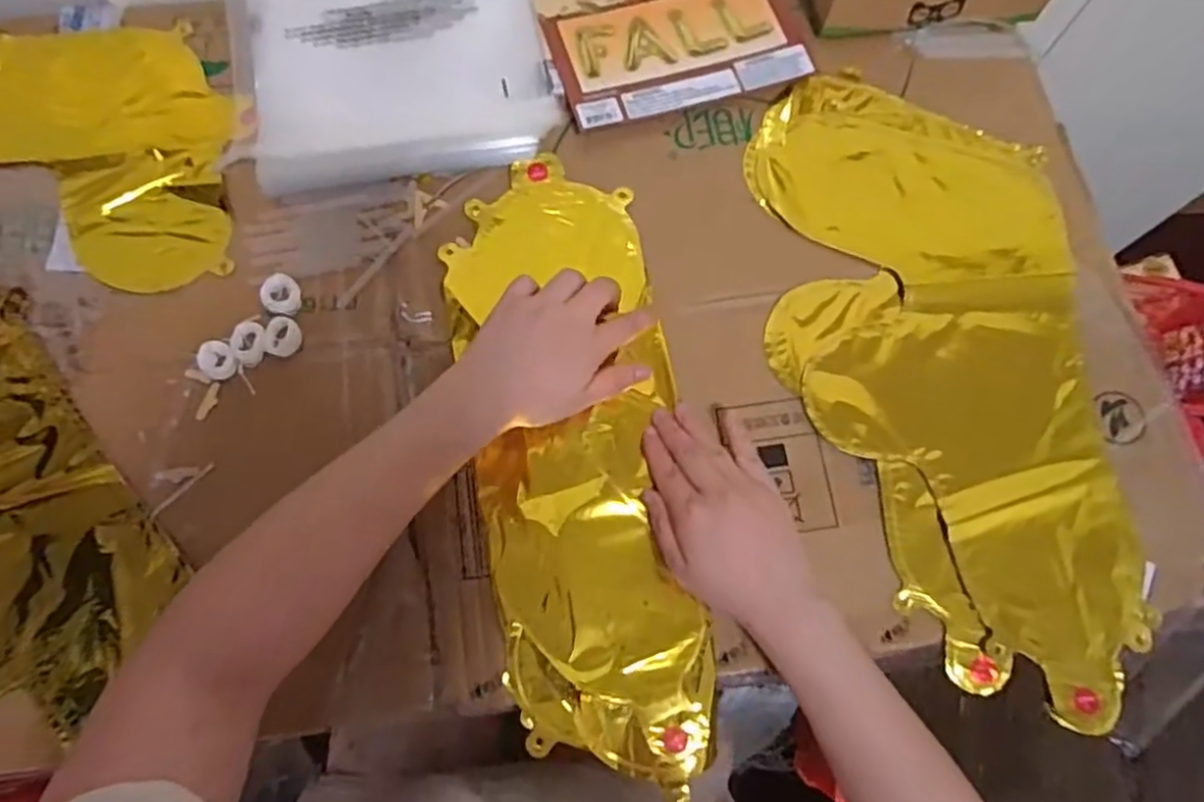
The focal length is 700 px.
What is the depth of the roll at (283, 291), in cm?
48.7
